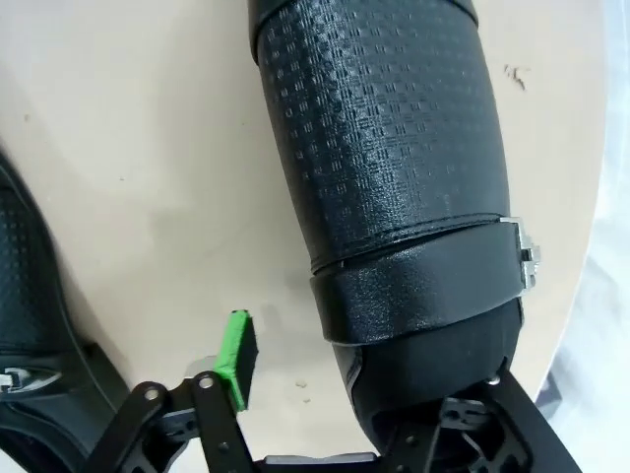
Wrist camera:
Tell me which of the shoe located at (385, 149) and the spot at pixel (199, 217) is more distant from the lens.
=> spot at pixel (199, 217)
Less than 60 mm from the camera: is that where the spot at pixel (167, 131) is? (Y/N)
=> N
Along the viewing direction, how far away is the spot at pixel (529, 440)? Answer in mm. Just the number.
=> 65
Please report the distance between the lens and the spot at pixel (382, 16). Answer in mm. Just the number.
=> 84
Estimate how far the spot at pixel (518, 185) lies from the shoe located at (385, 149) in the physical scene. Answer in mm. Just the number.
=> 126
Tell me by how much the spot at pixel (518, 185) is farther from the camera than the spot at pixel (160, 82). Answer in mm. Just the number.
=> 45
